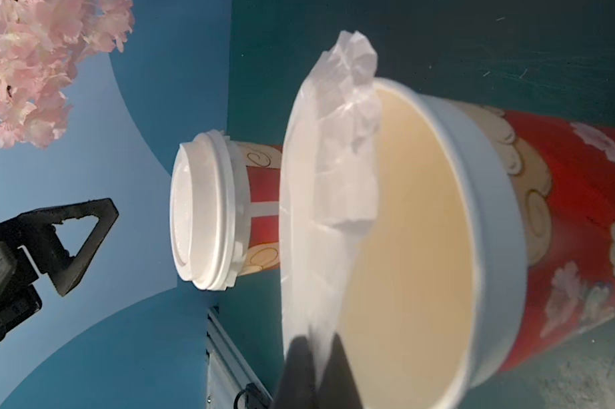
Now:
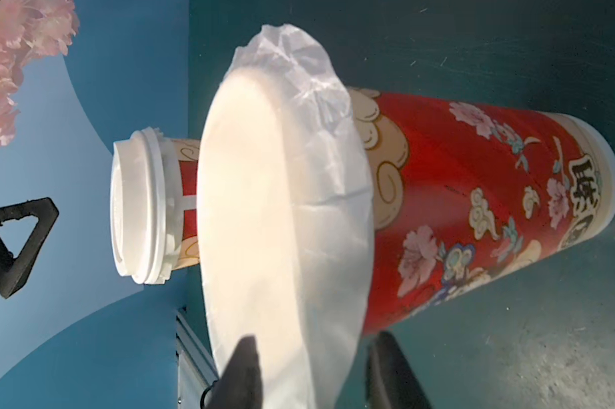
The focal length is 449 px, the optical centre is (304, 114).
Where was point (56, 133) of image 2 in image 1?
[99, 127]
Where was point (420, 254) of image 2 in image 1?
[565, 293]
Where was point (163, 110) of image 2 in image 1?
[206, 110]
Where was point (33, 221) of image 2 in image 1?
[93, 221]
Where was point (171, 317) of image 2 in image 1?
[202, 315]
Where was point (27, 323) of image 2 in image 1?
[64, 313]
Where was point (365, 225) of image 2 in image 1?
[522, 262]
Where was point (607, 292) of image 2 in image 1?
out of view
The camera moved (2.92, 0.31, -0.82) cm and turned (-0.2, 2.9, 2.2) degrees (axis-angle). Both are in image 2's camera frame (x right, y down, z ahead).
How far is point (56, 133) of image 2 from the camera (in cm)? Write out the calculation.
Match in image 1: (99, 127)
Lens distortion: small
Without the rotation = (99, 127) rotated by (0.2, -2.9, -2.2) degrees = (72, 134)
Disparity in x = 72 − 56 = 16 px
Pixels from centre = 72 − 304 = -232 px
Depth = (focal length × move right − pixels from centre × move ahead) ÷ disparity = (449 × 2.92 − (-232) × (-0.82)) ÷ 16 = (1311.08 − 190.24) ÷ 16 = 1120.84 ÷ 16 = 70.1 cm
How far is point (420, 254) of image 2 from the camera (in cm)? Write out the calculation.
Match in image 1: (565, 293)
Lens distortion: small, but non-square pixels can throw off triangulation
Depth by eye ≈ 12.4 cm
